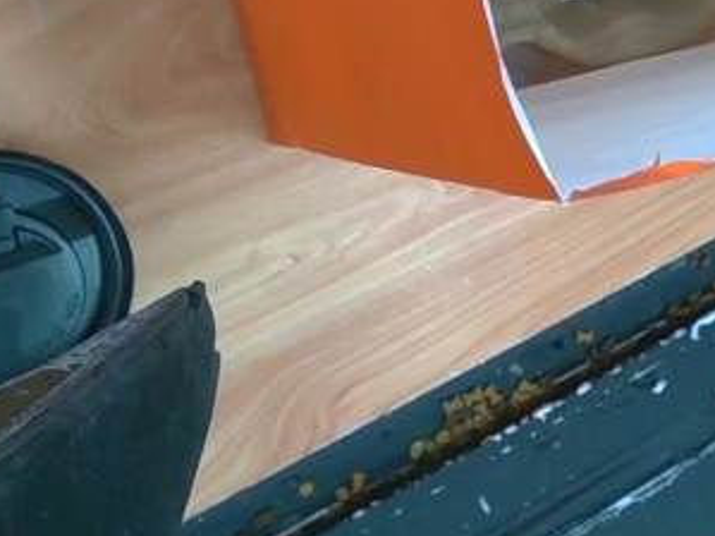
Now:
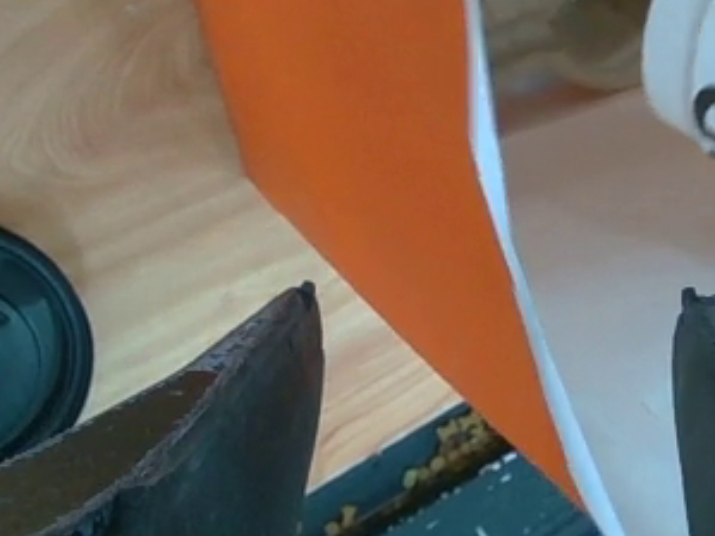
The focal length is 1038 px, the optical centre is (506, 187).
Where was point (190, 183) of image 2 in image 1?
[224, 146]
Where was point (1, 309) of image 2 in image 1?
[54, 240]
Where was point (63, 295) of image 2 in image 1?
[110, 231]
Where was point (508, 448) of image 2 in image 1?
[509, 418]
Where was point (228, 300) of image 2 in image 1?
[254, 256]
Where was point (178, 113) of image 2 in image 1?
[216, 83]
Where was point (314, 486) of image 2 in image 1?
[326, 442]
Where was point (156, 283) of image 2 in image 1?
[190, 236]
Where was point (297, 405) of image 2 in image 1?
on the gripper
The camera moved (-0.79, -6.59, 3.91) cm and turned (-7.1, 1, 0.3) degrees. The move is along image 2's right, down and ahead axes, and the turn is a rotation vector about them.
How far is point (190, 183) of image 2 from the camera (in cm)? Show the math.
In image 1: (224, 146)
Lens distortion: small
Without the rotation = (224, 146) rotated by (7.1, -1, -0.3) degrees = (200, 17)
Parallax in y = 17 − 183 = -166 px
Pixels from centre = 17 − 187 = -170 px
Depth = (focal length × move down − pixels from centre × move ahead) ÷ parallax = (1038 × (-6.59) − (-170) × 3.91) ÷ (-166) = (-6840.42 − (-664.7)) ÷ (-166) = -6175.72 ÷ (-166) = 37.2 cm
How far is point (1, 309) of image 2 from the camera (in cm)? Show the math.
In image 1: (54, 240)
Lens distortion: small
Without the rotation = (54, 240) rotated by (7.1, -1, -0.3) degrees = (32, 114)
Parallax in y = 114 − 309 = -195 px
Pixels from centre = 114 − 187 = -73 px
Depth = (focal length × move down − pixels from centre × move ahead) ÷ parallax = (1038 × (-6.59) − (-73) × 3.91) ÷ (-195) = (-6840.42 − (-285.43)) ÷ (-195) = -6554.99 ÷ (-195) = 33.6 cm
